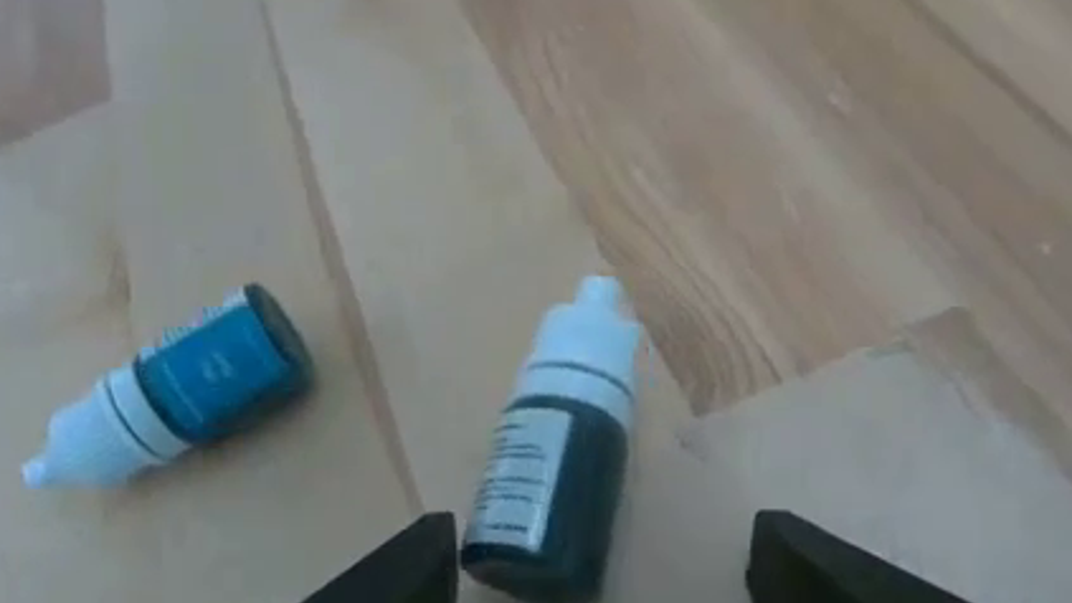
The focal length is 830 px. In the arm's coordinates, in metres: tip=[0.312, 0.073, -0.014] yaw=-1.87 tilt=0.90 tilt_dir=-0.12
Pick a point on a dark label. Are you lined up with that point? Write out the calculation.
Dark label: at (553, 459)
Where the gripper would land, going straight down: (611, 542)
Error right in the picture ≈ -0.006 m
Error up in the picture ≈ 0.009 m
Picture right, in the arm's axes = (cos(yaw), sin(yaw)) = (cos(-1.87), sin(-1.87)) = (-0.295, -0.956)
Picture up, in the arm's axes = (-sin(yaw), cos(yaw)) = (0.956, -0.295)
Move = error right · picture right + error up · picture up = -0.006 · (-0.295, -0.956) + 0.009 · (0.956, -0.295) = (0.010, 0.003) m
New position = tip + move = (0.312, 0.073) + (0.010, 0.003) = (0.322, 0.076) m
Distance to move = √(0.010² + 0.003²) = 0.010 m
Lined up (within 0.02 m)? 0.010 < 0.02, so yes
